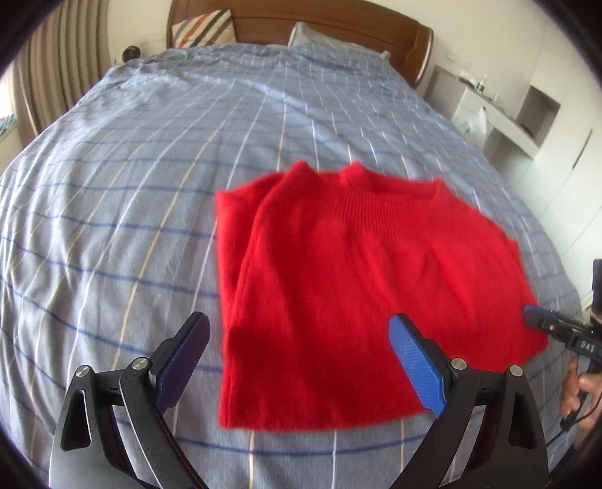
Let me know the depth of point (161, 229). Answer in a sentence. It's 176 mm away.
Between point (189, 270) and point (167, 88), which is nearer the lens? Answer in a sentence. Point (189, 270) is closer.
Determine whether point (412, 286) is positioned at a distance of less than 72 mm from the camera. No
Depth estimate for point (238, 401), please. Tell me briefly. Maybe 98 mm.
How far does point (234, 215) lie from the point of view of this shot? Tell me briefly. Maybe 176 mm.
